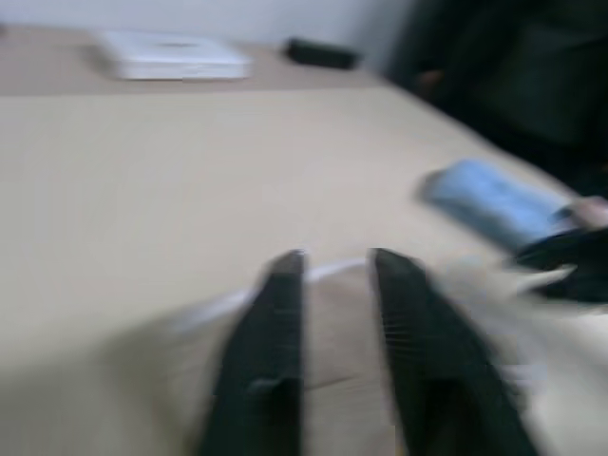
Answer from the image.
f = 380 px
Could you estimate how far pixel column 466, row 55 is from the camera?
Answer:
31.7 in
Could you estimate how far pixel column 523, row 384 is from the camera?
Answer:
10.3 in
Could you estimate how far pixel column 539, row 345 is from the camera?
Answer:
11.7 in
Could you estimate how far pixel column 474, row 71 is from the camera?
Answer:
32.0 in
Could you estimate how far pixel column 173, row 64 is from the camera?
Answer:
18.2 in
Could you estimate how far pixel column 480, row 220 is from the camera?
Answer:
16.1 in
